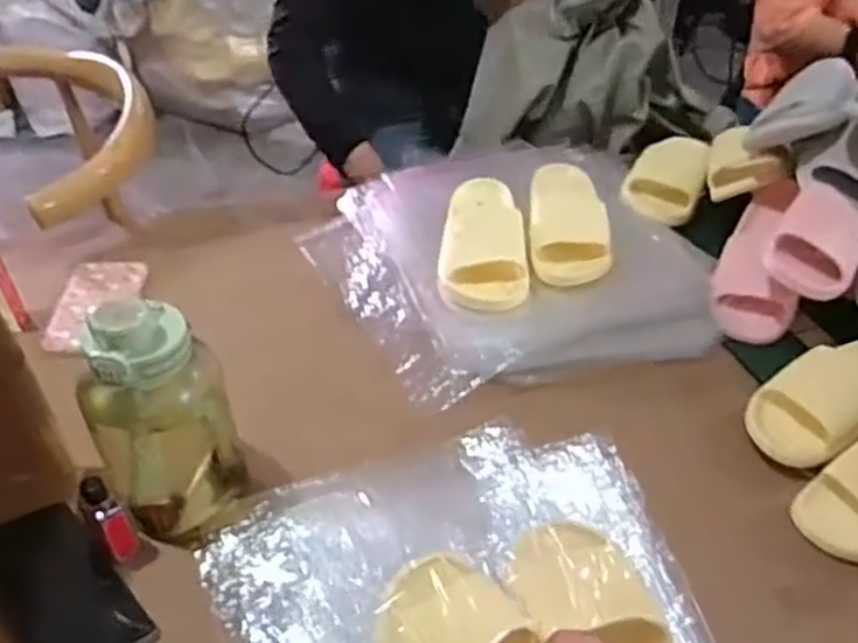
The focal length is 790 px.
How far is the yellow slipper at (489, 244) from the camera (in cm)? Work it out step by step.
Edge pixels: (483, 177), (483, 311)
Physical span across the line of sight: about 16.4 cm
Span in the image = 311 - 177 = 134 px
Depth = focal length * physical span / span in the image = 790 * 16.4 / 134 = 96.7 cm
